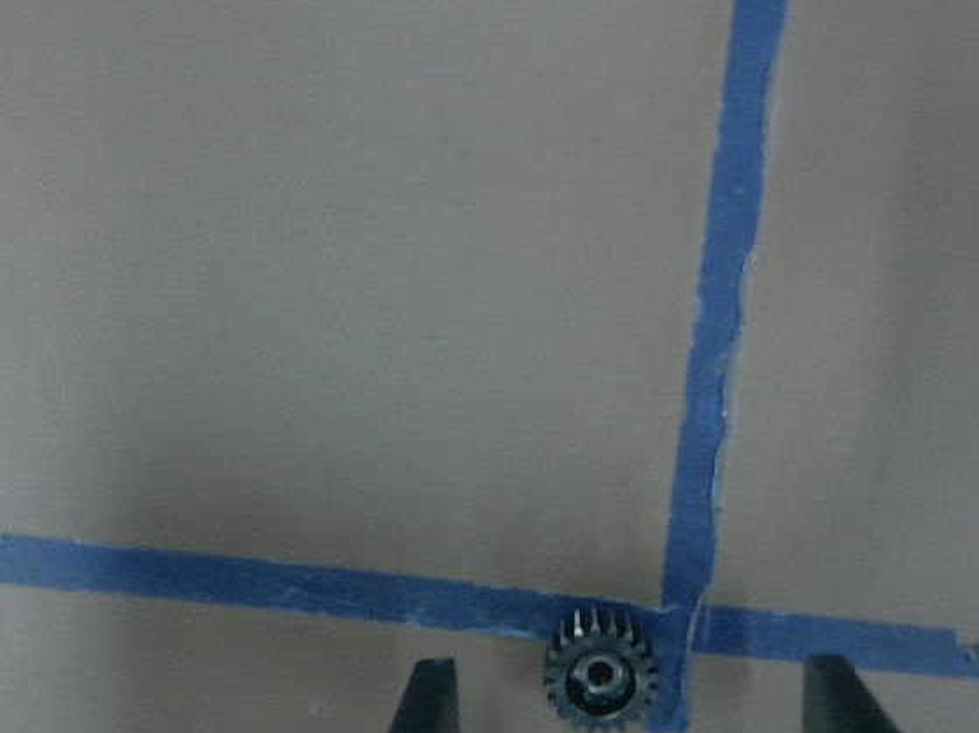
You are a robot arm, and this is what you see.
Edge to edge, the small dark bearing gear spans 2.1 cm.
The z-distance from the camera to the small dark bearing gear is 15.7 cm.
